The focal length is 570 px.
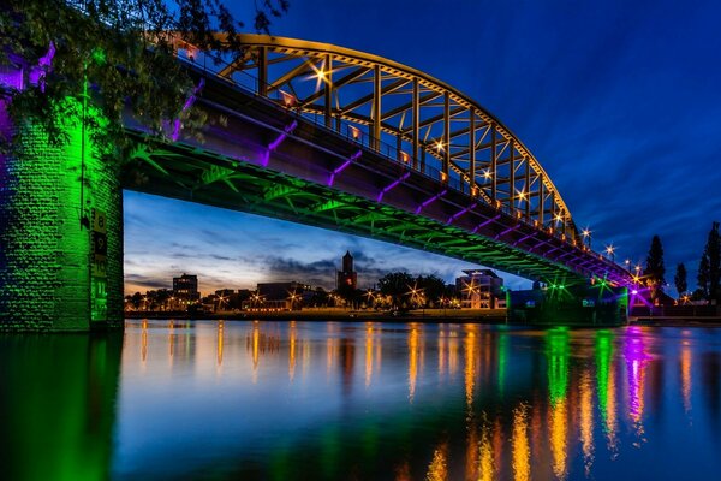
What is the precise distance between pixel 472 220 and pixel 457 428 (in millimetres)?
48481

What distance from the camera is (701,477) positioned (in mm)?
5379

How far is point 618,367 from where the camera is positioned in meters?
16.4

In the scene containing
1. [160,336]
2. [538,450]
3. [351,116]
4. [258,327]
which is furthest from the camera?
[351,116]

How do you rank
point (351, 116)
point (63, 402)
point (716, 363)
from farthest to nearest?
point (351, 116)
point (716, 363)
point (63, 402)

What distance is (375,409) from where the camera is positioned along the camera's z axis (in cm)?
883

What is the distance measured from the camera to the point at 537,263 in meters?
79.4

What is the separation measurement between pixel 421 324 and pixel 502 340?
4811 centimetres

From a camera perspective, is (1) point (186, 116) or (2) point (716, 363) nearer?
(1) point (186, 116)

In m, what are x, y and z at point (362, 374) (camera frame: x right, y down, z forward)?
(0.04, 3.26, 13.81)

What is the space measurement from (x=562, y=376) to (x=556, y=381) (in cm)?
115

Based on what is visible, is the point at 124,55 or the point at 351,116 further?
the point at 351,116

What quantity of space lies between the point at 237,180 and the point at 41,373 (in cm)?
2771

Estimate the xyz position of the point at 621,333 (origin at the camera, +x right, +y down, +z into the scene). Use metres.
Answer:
(21.75, 7.75, 47.22)

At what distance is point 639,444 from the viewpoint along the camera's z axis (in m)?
6.60

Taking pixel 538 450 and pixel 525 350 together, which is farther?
pixel 525 350

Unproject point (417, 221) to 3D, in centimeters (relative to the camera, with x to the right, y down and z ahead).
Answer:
(481, -157, 4781)

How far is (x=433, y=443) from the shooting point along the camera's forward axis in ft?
21.4

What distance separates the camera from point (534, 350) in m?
23.3

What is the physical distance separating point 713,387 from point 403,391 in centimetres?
664

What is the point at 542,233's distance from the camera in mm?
64938

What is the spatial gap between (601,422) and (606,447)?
1.60m

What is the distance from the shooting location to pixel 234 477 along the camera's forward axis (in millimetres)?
5117
